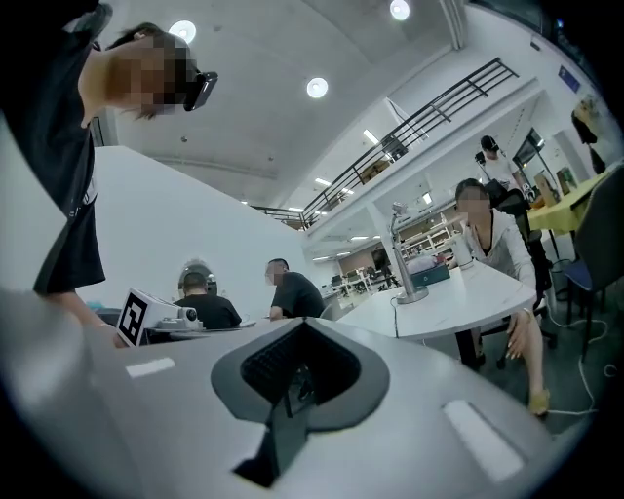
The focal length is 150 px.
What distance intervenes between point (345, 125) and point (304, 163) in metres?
2.071

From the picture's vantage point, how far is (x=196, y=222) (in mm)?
1631

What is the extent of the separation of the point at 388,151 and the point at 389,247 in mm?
2328

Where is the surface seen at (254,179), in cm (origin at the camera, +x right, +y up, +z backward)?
(-226.1, 271.0, -558.1)

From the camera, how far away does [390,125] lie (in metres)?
3.987

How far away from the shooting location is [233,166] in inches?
185.14

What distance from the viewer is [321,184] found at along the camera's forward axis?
6.572 metres

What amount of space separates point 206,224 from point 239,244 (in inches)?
20.72

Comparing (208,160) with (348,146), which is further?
(348,146)

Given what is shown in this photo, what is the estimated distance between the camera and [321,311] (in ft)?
3.254

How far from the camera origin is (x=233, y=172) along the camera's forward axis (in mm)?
4927

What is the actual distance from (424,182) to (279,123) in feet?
14.772

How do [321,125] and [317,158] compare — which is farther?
[317,158]

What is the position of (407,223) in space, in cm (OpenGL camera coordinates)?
(218.1, 49.0, -294.3)

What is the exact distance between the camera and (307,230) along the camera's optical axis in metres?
4.801

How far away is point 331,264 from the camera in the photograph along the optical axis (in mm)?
7612

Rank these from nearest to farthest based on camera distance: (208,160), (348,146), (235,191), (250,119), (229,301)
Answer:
(229,301) < (250,119) < (208,160) < (348,146) < (235,191)

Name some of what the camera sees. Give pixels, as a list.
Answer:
- person (486, 234)
